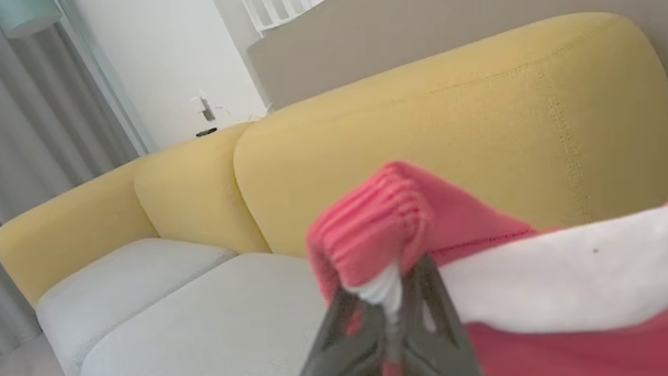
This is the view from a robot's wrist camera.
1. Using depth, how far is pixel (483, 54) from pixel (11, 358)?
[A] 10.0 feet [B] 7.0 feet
[A]
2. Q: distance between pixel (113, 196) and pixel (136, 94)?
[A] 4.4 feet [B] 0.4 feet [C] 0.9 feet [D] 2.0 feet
[D]
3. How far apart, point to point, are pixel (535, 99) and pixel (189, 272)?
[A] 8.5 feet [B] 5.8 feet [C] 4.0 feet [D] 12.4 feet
[C]
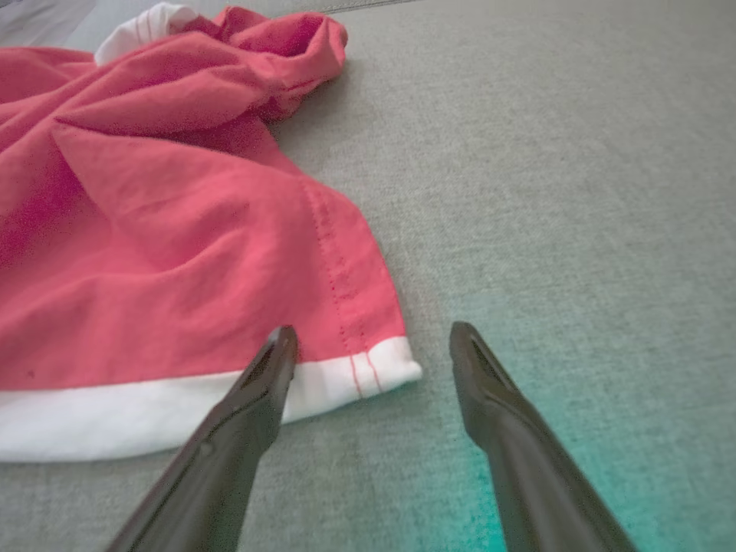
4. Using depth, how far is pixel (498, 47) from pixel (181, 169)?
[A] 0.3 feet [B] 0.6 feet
[B]
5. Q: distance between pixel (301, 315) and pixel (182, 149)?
0.2 feet.
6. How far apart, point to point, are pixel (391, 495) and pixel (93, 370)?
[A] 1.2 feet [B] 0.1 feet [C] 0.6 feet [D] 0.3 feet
[D]
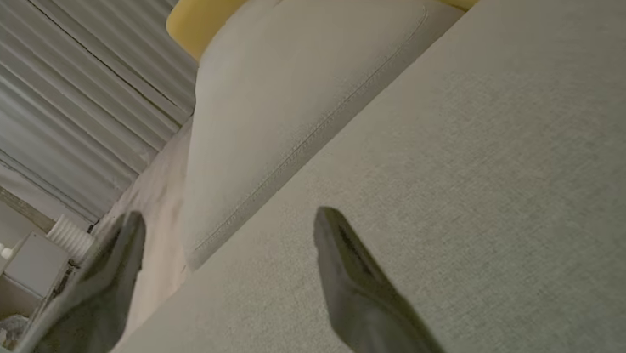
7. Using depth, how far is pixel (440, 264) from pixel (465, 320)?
0.1 feet.
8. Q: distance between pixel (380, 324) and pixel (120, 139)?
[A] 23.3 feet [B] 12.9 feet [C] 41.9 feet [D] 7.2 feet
[B]
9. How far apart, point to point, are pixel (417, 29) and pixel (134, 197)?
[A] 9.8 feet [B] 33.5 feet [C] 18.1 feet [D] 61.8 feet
[A]
